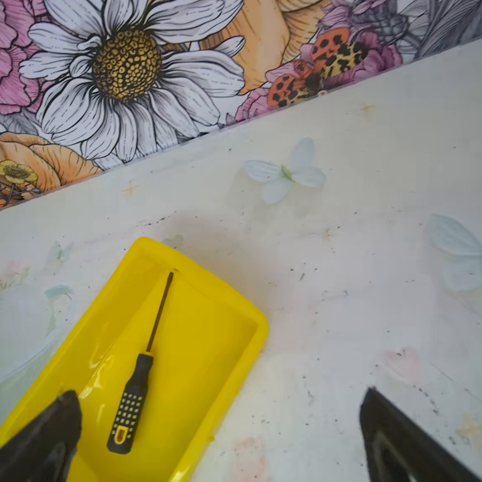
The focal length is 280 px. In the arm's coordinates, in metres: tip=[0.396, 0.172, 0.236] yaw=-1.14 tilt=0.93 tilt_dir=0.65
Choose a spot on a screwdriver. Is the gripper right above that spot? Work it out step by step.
Screwdriver: pixel (133, 398)
Where the gripper would land: (284, 386)
Error right in the picture: about -0.162 m
Error up in the picture: about -0.014 m
Picture right, in the arm's axes = (cos(yaw), sin(yaw)) = (cos(-1.14), sin(-1.14)) = (0.418, -0.909)
Picture up, in the arm's axes = (-sin(yaw), cos(yaw)) = (0.909, 0.418)
Move = error right * picture right + error up * picture up = -0.162 * (0.418, -0.909) + (-0.014) * (0.909, 0.418) = (-0.080, 0.141) m
Goal = tip + move = (0.396, 0.172) + (-0.080, 0.141) = (0.316, 0.313) m
Length of the move = sqrt((-0.080)^2 + 0.141^2) = 0.162 m
Lined up (within 0.02 m)? 0.162 >= 0.02, so no
